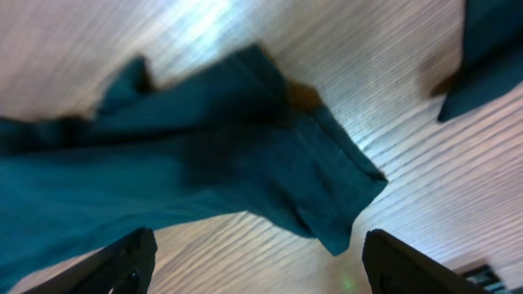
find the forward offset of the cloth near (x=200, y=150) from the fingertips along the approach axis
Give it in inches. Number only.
4.4

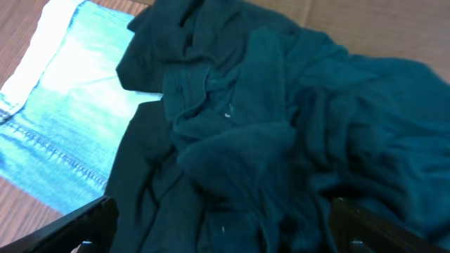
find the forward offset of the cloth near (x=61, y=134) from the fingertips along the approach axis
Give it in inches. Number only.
5.6

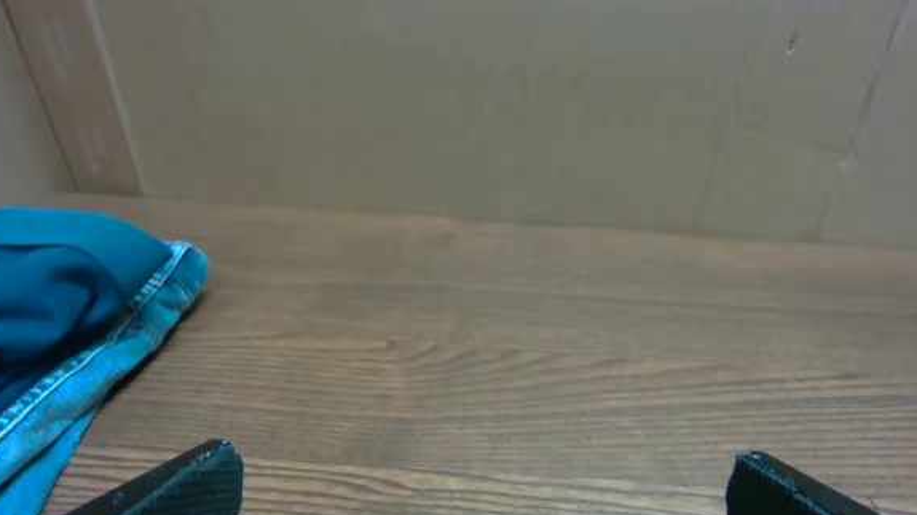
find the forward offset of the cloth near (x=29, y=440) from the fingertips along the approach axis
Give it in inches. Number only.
5.4

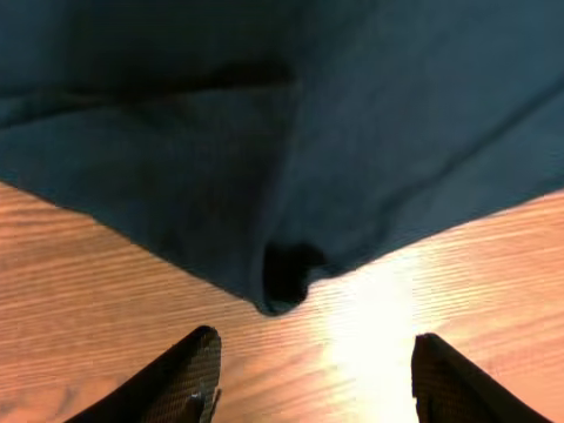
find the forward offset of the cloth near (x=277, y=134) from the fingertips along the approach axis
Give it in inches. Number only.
2.9

